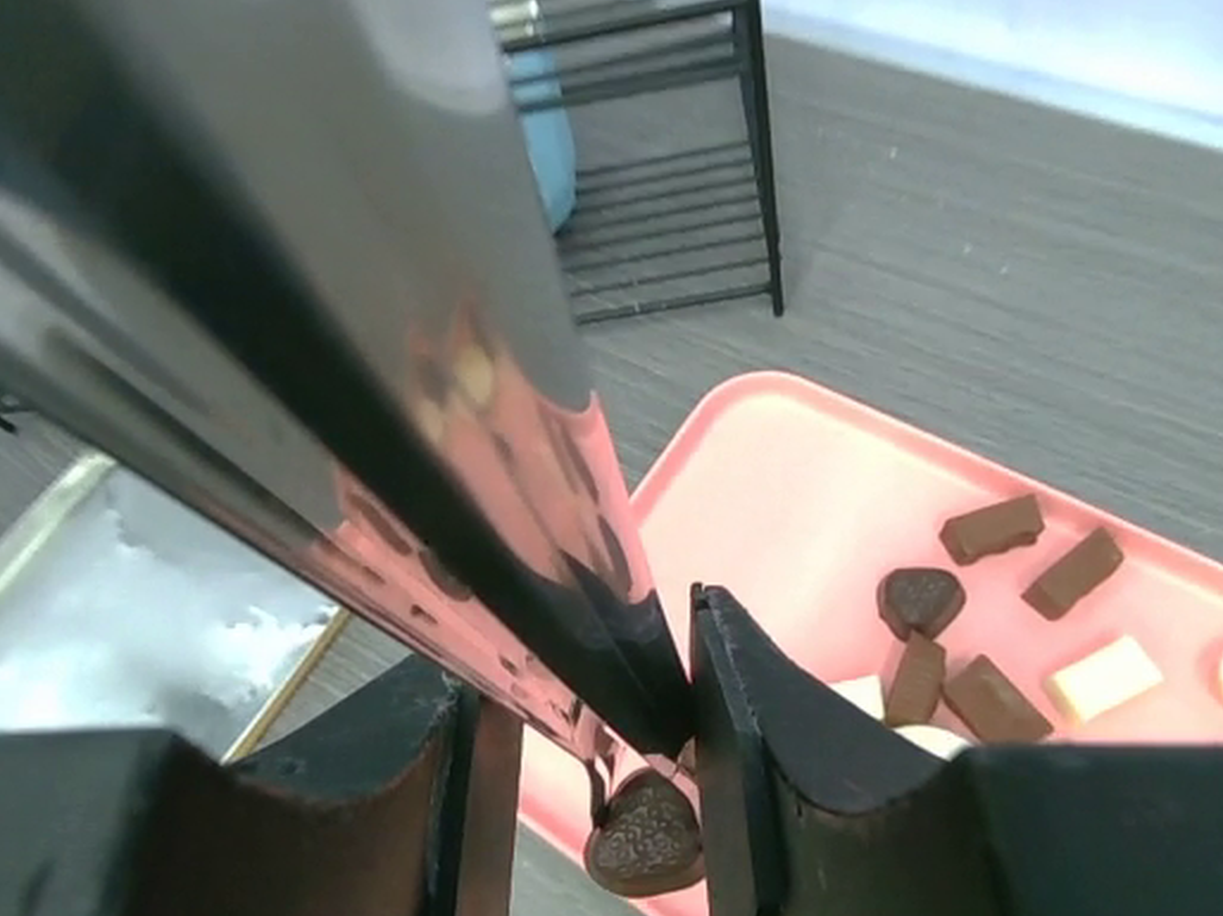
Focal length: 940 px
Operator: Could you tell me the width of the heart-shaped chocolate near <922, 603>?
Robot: 3.1 centimetres
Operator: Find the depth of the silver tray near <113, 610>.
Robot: 44.0 centimetres
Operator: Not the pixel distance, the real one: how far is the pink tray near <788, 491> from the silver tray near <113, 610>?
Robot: 32.2 centimetres
